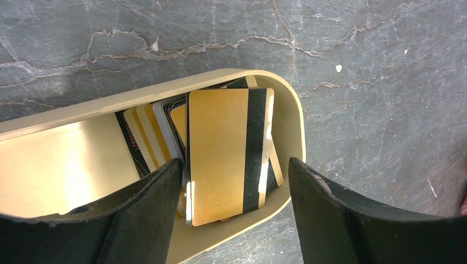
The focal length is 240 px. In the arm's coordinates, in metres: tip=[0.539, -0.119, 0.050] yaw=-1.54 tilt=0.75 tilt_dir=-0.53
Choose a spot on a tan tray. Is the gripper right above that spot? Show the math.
Tan tray: pixel (67, 165)
Where the gripper would land: (234, 162)
Error right in the image ~ -0.091 m
Error up in the image ~ 0.005 m
Image right, in the arm's axes = (cos(yaw), sin(yaw)) = (cos(-1.54), sin(-1.54)) = (0.031, -1.000)
Image up, in the arm's axes = (-sin(yaw), cos(yaw)) = (1.000, 0.031)
Move = error right * image right + error up * image up = -0.091 * (0.031, -1.000) + 0.005 * (1.000, 0.031) = (0.002, 0.091) m
Goal = tip + move = (0.539, -0.119) + (0.002, 0.091) = (0.541, -0.028) m
Distance to move = sqrt(0.002**2 + 0.091**2) = 0.091 m
Lined up (within 0.02 m)? 0.091 >= 0.02, so no
